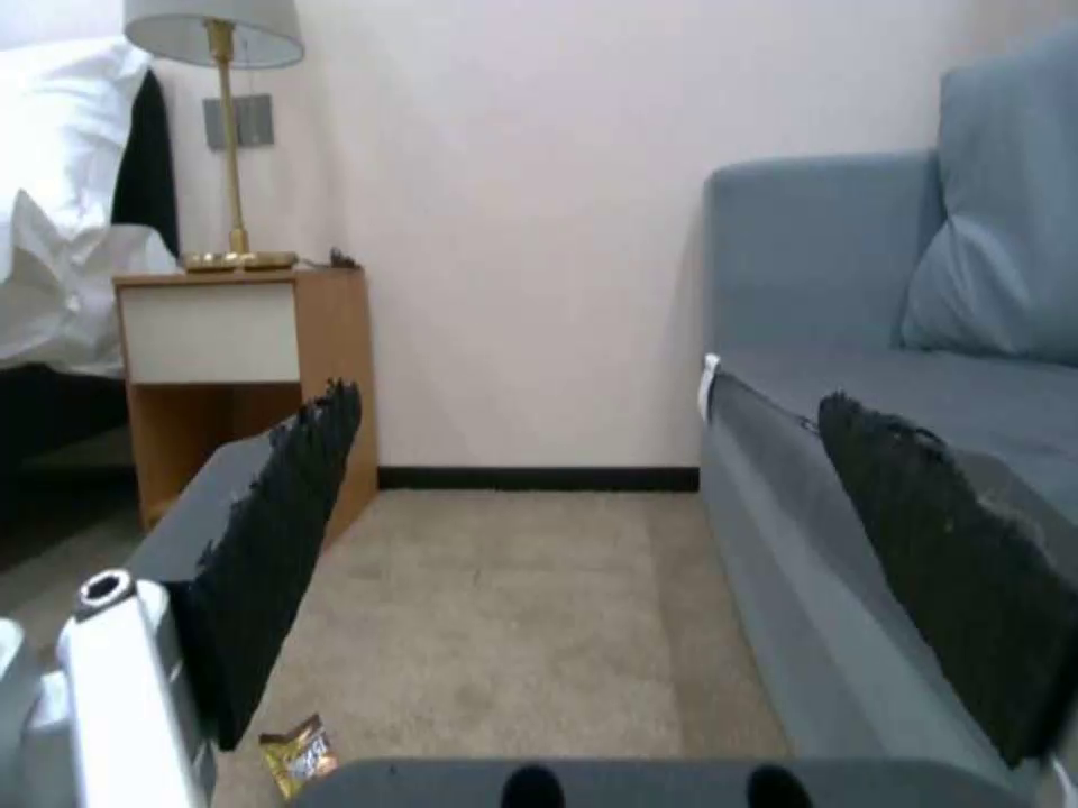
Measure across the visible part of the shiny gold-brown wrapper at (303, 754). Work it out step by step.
Physical size: about 7.2 cm
Edge pixels: (270, 768), (330, 744)
Apparent size = sqrt((330 - 270)^2 + (768 - 744)^2) = 65 px
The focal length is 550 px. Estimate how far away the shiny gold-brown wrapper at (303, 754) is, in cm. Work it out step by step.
Depth = focal length * physical size / apparent size = 550 * 7.2 / 65 = 60.9 cm
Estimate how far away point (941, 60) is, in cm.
117.5
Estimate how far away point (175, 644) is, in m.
0.07
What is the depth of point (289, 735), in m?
0.66
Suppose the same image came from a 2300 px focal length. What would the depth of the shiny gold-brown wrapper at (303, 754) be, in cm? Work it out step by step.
Depth = focal length * physical size / apparent size = 2300 * 7.2 / 65 = 254.8 cm
